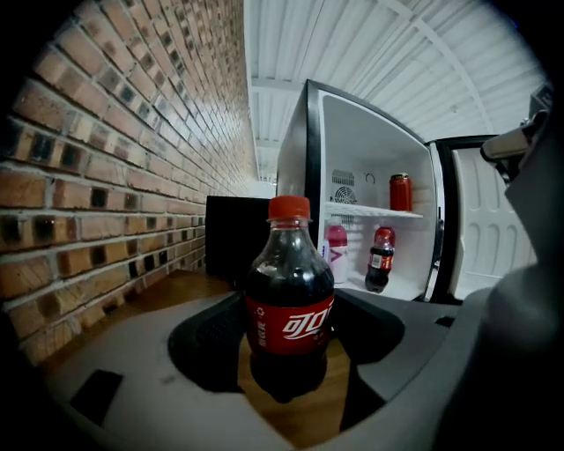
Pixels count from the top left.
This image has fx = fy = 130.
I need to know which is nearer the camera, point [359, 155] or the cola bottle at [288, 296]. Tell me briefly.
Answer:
Looks like the cola bottle at [288, 296].
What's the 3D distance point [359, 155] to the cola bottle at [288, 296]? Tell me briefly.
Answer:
Roughly 45 cm in a straight line.
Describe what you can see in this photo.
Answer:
A bottle of dark soda with a red cap and red label is close to the camera, between the parts of a gripper. Behind it, a small fridge stands open with a red can on its shelf and a pink bottle and another dark soda bottle below. A brick wall runs along the left, and a white ribbed ceiling is overhead.
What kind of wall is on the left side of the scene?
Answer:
It is a brick wall in mixed tan, brown and dark tones.
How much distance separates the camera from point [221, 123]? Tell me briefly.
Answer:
71 cm, roughly.
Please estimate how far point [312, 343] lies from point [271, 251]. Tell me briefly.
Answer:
About 6 cm, straight-line.
